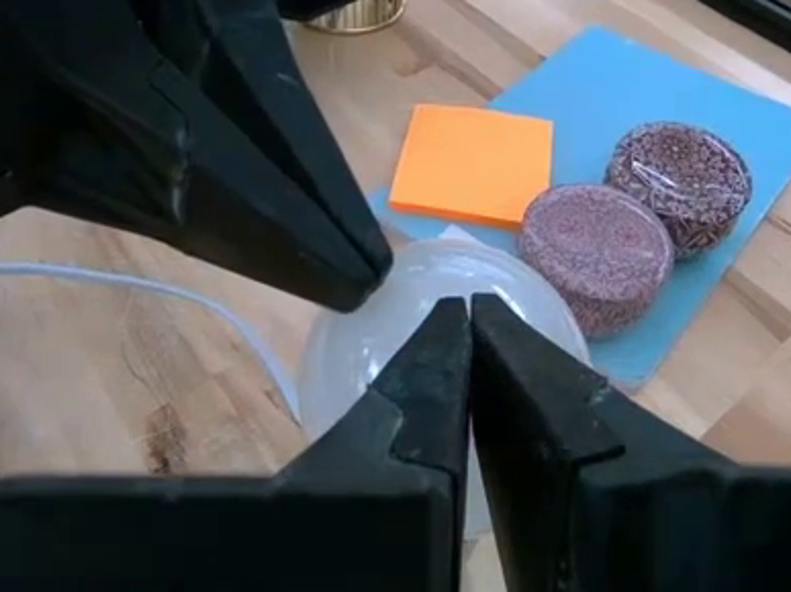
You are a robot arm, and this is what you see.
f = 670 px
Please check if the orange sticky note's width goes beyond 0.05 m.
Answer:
yes
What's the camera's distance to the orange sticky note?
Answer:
roughly 0.339 m
